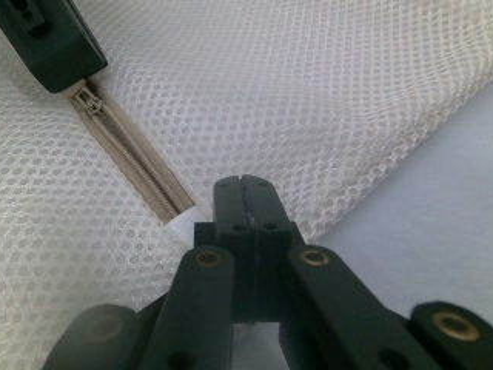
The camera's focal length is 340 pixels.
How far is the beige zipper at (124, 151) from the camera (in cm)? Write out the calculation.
Real size ≈ 1.3 cm
Endpoints: (114, 160), (144, 136)
Apparent size = √((144 − 114)² + (160 − 136)²) = 38 px
Distance = focal length × real size ÷ apparent size = 340 × 1.3 ÷ 38 = 11.6 cm
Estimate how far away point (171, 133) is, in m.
0.113
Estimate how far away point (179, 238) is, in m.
0.094
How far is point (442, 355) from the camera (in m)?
0.049
